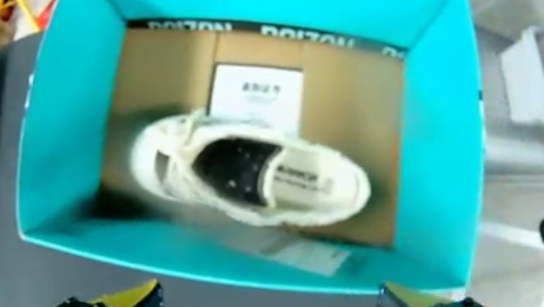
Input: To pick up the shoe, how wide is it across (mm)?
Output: approx. 82 mm
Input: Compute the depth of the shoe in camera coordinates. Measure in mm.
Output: approx. 283 mm
